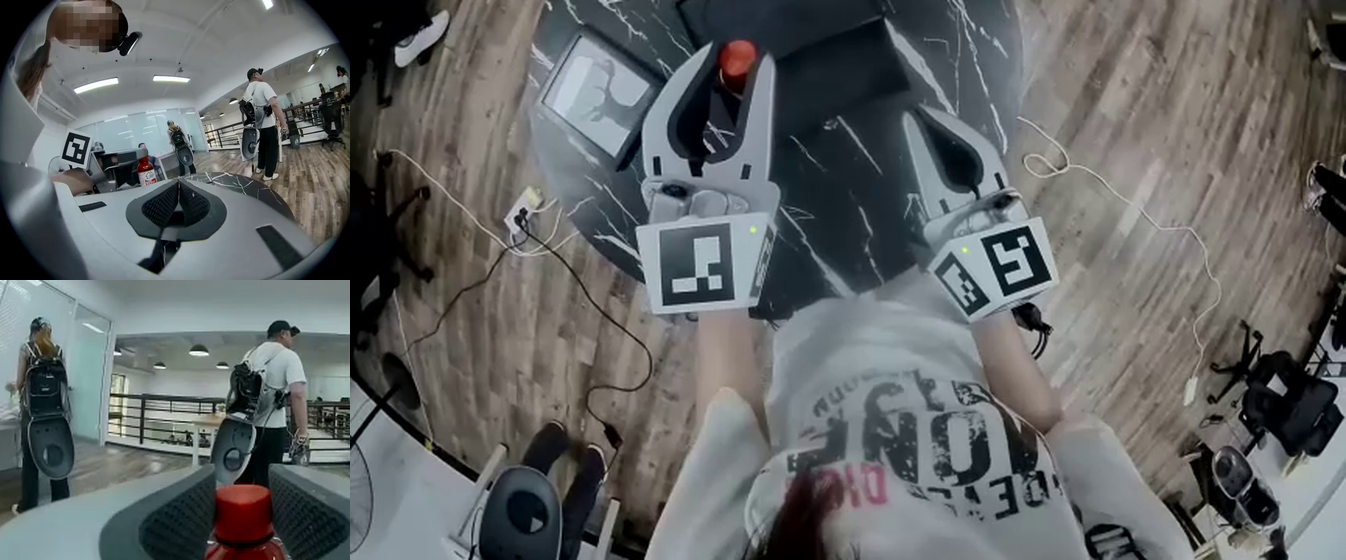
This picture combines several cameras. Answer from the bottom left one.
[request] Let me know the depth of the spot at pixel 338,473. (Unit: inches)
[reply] about 84.4 in
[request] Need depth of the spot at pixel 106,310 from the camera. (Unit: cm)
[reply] about 337.6 cm
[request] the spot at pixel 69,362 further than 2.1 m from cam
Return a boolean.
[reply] true
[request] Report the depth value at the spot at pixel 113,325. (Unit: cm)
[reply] about 366.3 cm
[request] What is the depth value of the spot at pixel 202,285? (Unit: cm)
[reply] about 300.5 cm
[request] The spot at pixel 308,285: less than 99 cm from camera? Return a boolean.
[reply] false
